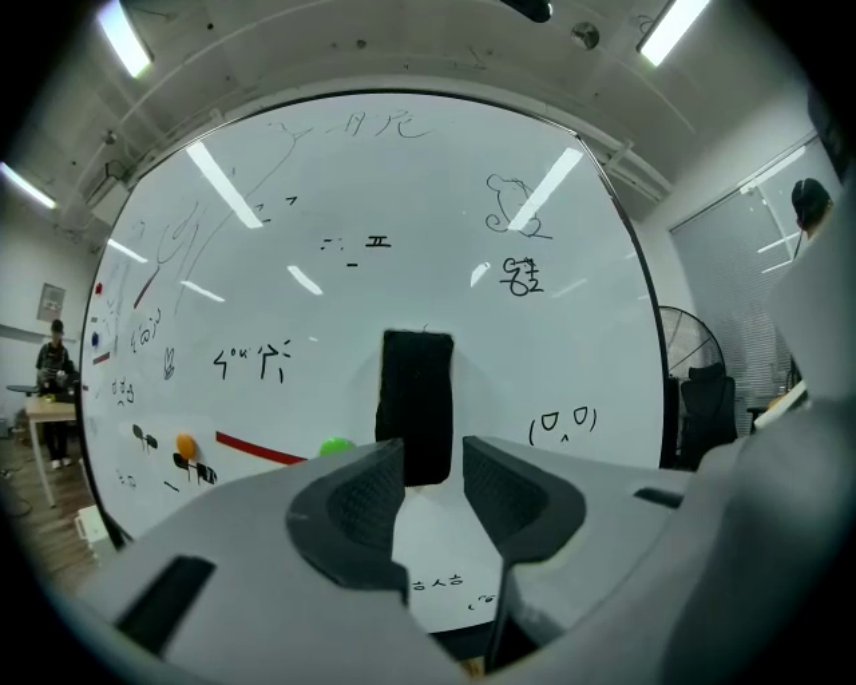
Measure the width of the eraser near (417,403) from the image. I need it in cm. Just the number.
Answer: 5.1
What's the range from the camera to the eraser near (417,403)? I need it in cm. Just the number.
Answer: 13.0
